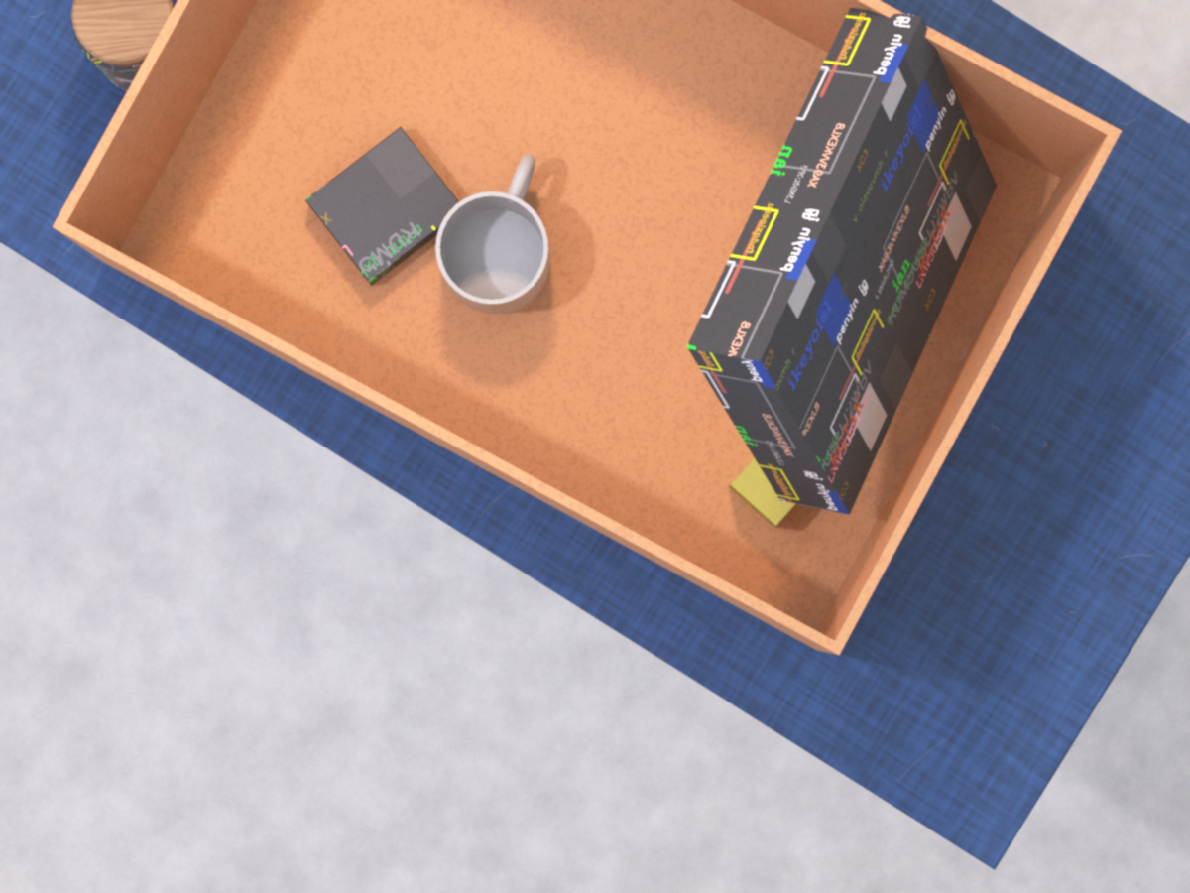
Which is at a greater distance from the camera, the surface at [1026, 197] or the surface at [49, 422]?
the surface at [49, 422]
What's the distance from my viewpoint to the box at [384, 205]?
about 2.33 meters
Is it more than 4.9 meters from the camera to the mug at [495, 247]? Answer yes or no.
no
